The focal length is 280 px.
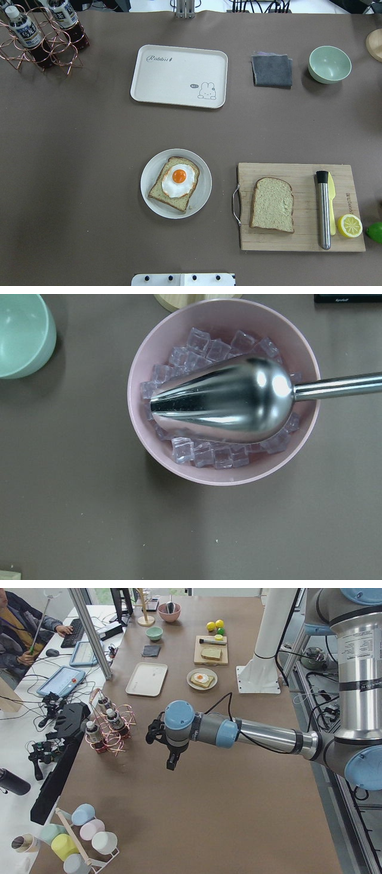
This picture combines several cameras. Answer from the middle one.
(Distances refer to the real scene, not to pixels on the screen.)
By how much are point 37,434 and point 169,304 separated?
266mm

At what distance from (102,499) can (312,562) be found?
0.29 m

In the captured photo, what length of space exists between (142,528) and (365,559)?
0.947 feet

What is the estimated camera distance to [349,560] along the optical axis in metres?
0.35

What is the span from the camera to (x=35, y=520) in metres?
0.39

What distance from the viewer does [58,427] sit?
40.0 cm

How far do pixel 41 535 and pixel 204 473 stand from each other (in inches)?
10.20

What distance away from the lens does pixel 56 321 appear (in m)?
0.42

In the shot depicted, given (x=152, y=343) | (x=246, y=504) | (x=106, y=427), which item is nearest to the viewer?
(x=152, y=343)

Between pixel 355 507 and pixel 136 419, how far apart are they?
29.6 centimetres

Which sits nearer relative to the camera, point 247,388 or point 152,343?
point 247,388

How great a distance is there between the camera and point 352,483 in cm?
35.6

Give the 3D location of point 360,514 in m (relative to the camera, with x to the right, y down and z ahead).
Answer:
(0.215, 0.101, 0.351)

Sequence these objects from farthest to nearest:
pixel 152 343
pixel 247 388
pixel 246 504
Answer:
pixel 246 504
pixel 152 343
pixel 247 388

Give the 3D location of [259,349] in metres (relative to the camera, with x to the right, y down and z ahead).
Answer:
(0.081, -0.103, 0.327)

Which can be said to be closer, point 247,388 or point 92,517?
point 247,388

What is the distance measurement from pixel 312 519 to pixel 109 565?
0.907 feet

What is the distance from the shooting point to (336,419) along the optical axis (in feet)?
1.20

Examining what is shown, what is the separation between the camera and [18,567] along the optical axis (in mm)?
385

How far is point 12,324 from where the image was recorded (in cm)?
41.7

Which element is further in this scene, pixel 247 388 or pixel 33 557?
pixel 33 557

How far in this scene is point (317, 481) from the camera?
14.18 inches

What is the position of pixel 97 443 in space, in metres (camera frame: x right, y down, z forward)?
(-0.135, 0.011, 0.392)
